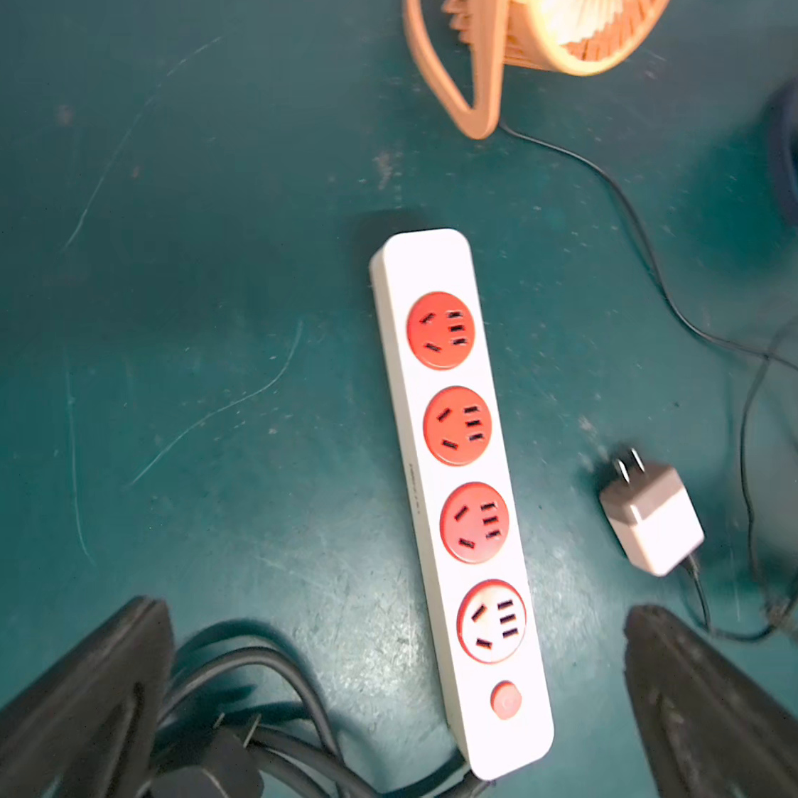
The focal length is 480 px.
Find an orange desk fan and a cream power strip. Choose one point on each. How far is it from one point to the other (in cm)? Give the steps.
Orange desk fan: at (559, 8), depth ≈ 21.9 cm
Cream power strip: at (465, 511), depth ≈ 22.8 cm
Difference in the image plane ≈ 22.3 cm
Depth difference = 22.8 - 21.9 = 0.9 cm
Straight-line distance = √(difference in the image plane² + depth difference²) = √(22.3² + 0.9²) = 22.3 cm
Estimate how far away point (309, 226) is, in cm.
25.0
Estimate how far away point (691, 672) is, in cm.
7.4
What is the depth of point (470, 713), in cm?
22.2
